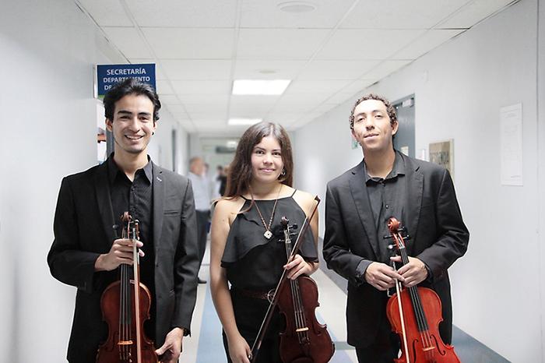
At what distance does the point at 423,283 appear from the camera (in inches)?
78.4

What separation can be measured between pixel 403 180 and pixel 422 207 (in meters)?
0.12

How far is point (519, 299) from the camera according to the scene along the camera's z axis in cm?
331

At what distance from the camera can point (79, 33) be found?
3.28 m

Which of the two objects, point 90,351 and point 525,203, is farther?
point 525,203

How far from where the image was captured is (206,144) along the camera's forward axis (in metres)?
19.6

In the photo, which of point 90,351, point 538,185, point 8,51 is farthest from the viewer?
point 538,185

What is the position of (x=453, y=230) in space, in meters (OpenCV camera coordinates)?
(0.66, 0.18, 2.01)

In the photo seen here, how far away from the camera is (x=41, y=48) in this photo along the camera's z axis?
2.53 m

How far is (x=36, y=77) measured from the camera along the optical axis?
2.46m

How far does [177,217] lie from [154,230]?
0.10m

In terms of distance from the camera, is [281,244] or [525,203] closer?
[281,244]

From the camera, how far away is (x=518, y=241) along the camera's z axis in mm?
3334

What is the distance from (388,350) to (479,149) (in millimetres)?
2220

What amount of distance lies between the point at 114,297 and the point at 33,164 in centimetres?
102

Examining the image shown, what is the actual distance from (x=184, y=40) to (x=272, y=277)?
8.86 feet

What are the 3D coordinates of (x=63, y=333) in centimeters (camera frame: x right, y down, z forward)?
(-110, 79, 287)

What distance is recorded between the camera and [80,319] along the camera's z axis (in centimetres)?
179

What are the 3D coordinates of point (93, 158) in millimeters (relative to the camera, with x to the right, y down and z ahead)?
(-1174, -151, 3596)

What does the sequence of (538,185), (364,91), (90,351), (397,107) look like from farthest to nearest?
1. (364,91)
2. (397,107)
3. (538,185)
4. (90,351)

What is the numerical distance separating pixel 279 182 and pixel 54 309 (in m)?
1.42

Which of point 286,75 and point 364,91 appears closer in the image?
point 286,75

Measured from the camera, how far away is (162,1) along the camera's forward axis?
3.17m
